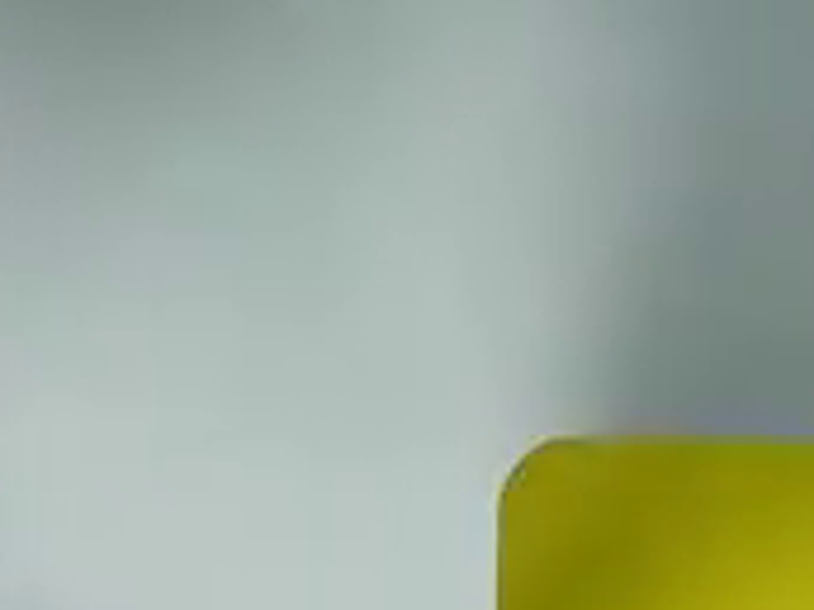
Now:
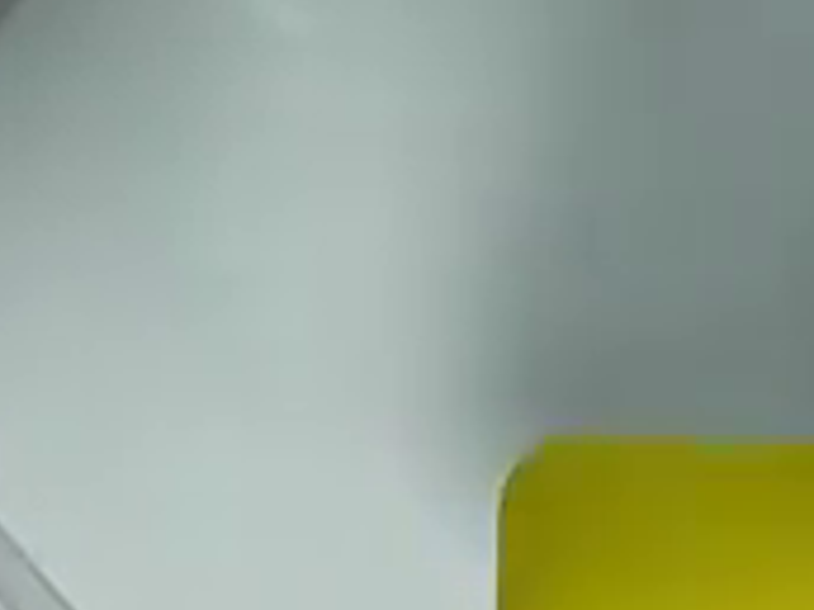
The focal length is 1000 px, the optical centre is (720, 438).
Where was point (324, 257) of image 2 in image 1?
[157, 298]
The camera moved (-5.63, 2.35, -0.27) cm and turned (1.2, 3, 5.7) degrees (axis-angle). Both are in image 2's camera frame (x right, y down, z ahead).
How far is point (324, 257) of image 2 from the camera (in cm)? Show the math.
Match in image 1: (157, 298)
Lens distortion: too large to triangulate
Depth ≈ 19.3 cm
